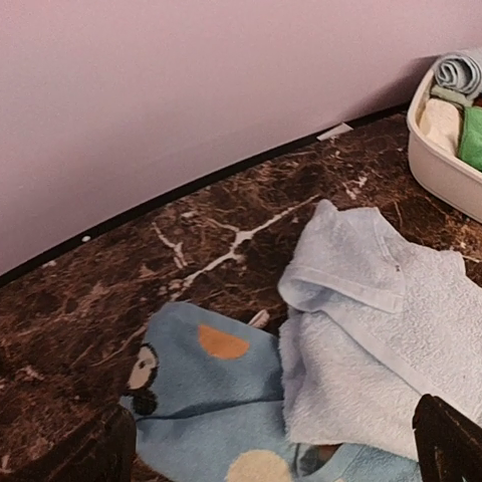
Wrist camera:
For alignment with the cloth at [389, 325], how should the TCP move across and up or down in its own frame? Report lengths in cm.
right 9.1, down 7.4

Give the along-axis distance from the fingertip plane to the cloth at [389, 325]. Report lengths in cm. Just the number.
14.0

